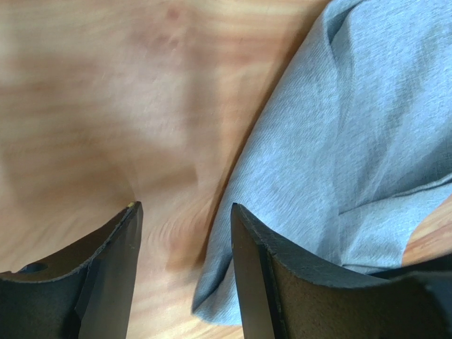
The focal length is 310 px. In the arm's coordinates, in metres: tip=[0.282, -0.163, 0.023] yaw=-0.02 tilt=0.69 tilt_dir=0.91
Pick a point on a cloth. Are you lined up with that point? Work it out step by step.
Cloth: at (360, 152)
Going straight down, the gripper lands at: (172, 197)
Error right in the image ≈ 0.144 m
Error up in the image ≈ 0.010 m
Image right, in the arm's axes = (cos(yaw), sin(yaw)) = (cos(-0.02), sin(-0.02)) = (1.000, -0.020)
Image up, in the arm's axes = (-sin(yaw), cos(yaw)) = (0.020, 1.000)
Move = error right × image right + error up × image up = 0.144 × (1.000, -0.020) + 0.010 × (0.020, 1.000) = (0.144, 0.007) m
New position = tip + move = (0.282, -0.163) + (0.144, 0.007) = (0.426, -0.156) m
Distance to move = √(0.144² + 0.007²) = 0.144 m
Lined up (within 0.02 m)? 0.144 ≥ 0.02, so no
